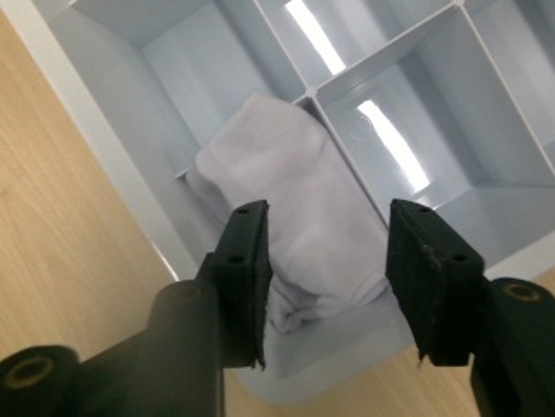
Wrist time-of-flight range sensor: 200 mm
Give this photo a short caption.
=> Gripper over cloth in divided tray
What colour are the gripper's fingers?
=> The gripper's fingers are black.
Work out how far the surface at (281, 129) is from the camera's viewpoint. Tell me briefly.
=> Around 130 millimeters.
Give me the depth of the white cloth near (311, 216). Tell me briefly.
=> About 137 millimeters from the camera.
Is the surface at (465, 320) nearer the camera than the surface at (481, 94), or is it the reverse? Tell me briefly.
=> Closer: the surface at (465, 320)
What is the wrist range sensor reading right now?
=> The wrist range sensor reads 200 mm.
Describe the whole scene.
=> A pale, soft cloth lies in one compartment of a light grey plastic tray with dividers, and the other compartments in view look empty. The tray rests on a light wood-look surface, and two dark gripper fingers reach in from the bottom of the view. Bright streaks of light reflect off the tray's shiny surface.
